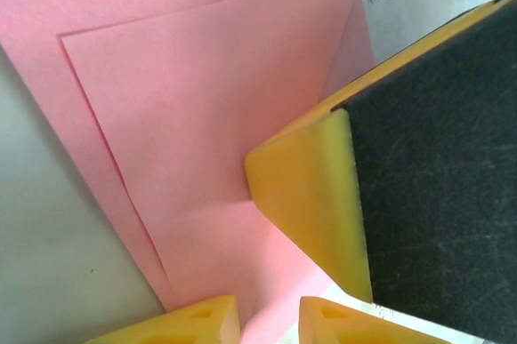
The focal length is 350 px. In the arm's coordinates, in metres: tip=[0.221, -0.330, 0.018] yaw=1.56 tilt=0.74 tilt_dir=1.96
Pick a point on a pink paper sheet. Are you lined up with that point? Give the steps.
Pink paper sheet: pixel (35, 5)
Spot straight below the gripper: (252, 302)
Error right in the picture ≈ -0.045 m
Error up in the picture ≈ 0.070 m
Picture right, in the arm's axes = (cos(yaw), sin(yaw)) = (cos(1.56), sin(1.56)) = (0.011, 1.000)
Picture up, in the arm's axes = (-sin(yaw), cos(yaw)) = (-1.000, 0.011)
Move = error right × picture right + error up × picture up = -0.045 × (0.011, 1.000) + 0.070 × (-1.000, 0.011) = (-0.070, -0.044) m
Target = tip + move = (0.221, -0.330) + (-0.070, -0.044) = (0.151, -0.374) m
Distance to move = √((-0.070)² + (-0.044)²) = 0.083 m
Lined up (within 0.02 m)? 0.083 ≥ 0.02, so no
